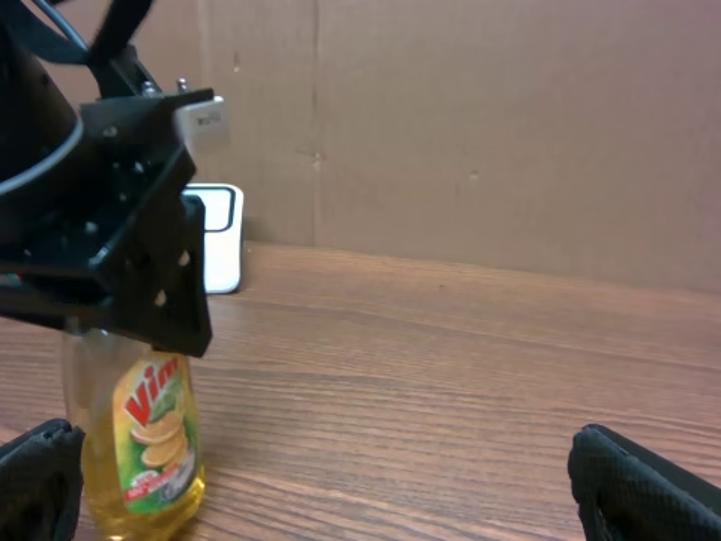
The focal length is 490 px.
(1) Tell me which of pixel (421, 86) and pixel (332, 343) sits nearer to the lens. Tell me briefly.
Solution: Pixel (332, 343) is closest.
(2) Tell me which of pixel (705, 125) and pixel (385, 373) sits nearer to the lens. Tell me briefly.
Solution: Pixel (385, 373) is closest.
(3) Tell me which of pixel (380, 496) and pixel (389, 151) sits nearer to the lens. Tell me briefly.
Solution: Pixel (380, 496) is closest.
(4) What's the depth of pixel (491, 232) in this frame? Tell me briefly.
Solution: The camera is 60.5 cm from pixel (491, 232).
(5) What is the true 3D distance from pixel (332, 343) to pixel (385, 373)? Tell me briefly.
Solution: That's roughly 6.3 cm.
